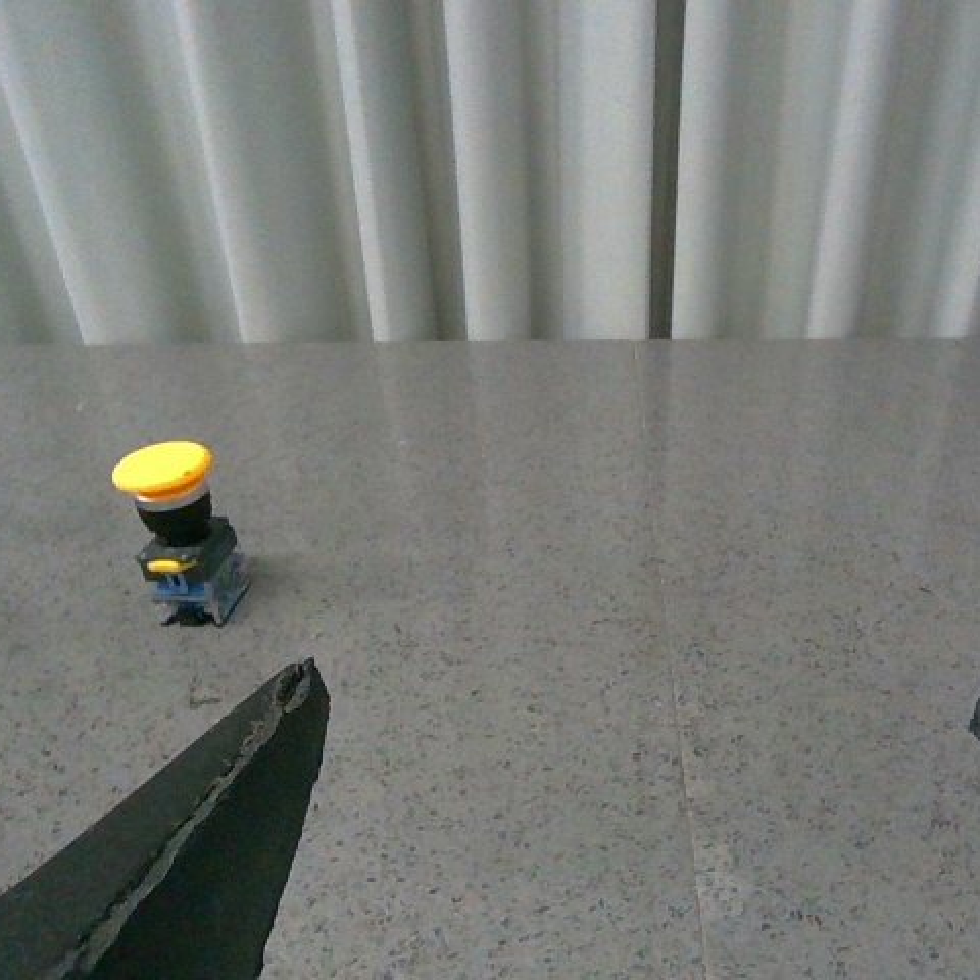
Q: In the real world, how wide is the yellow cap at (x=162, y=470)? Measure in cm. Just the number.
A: 3.6
